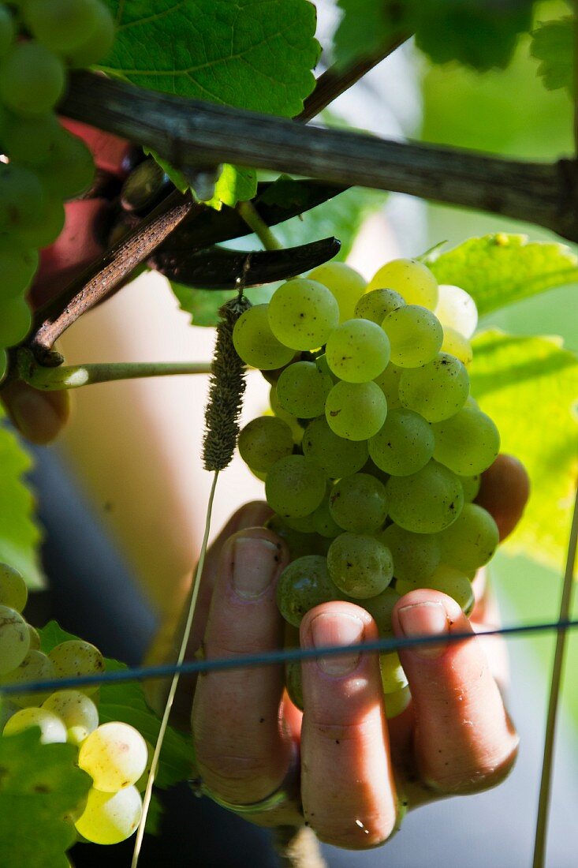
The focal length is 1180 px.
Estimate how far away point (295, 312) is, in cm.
26.9
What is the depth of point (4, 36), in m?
0.20
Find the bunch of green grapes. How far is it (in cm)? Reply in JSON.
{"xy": [369, 443], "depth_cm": 28.5}
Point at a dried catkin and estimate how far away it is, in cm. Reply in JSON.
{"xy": [224, 390], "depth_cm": 27.5}
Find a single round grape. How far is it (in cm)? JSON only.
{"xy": [425, 499], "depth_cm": 28.5}
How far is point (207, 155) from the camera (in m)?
0.20
